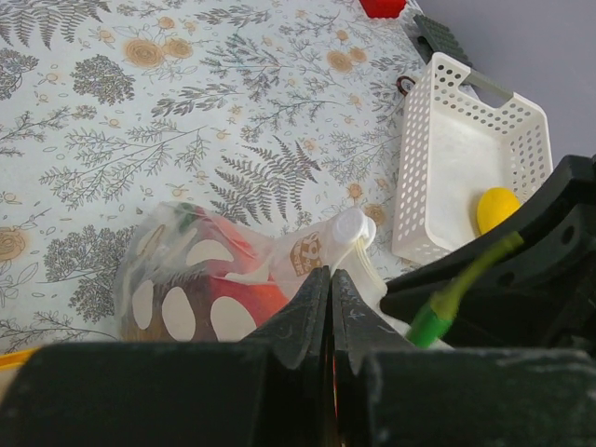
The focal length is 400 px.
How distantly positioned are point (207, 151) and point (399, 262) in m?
0.260

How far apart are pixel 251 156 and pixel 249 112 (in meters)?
0.062

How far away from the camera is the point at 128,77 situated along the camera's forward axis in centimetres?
45.2

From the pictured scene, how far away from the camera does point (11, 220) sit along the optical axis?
1.191ft

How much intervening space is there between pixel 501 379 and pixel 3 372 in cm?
38.8

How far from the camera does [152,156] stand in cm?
42.7

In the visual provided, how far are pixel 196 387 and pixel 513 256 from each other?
175 mm

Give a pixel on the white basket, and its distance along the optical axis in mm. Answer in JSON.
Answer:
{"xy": [446, 130], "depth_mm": 602}

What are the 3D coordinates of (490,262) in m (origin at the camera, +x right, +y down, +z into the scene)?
(0.090, 0.018, 0.180)

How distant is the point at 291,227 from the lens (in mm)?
452

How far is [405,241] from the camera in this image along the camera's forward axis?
1.488 ft

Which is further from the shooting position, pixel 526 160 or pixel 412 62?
pixel 412 62

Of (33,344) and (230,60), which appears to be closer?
(33,344)

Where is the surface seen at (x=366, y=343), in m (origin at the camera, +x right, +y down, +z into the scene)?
(0.014, 0.024, 0.081)

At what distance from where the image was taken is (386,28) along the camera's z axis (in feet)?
2.133

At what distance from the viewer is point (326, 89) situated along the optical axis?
1.802 feet

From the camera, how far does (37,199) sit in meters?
0.376

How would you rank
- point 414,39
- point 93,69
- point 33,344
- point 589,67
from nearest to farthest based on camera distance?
point 33,344, point 93,69, point 589,67, point 414,39
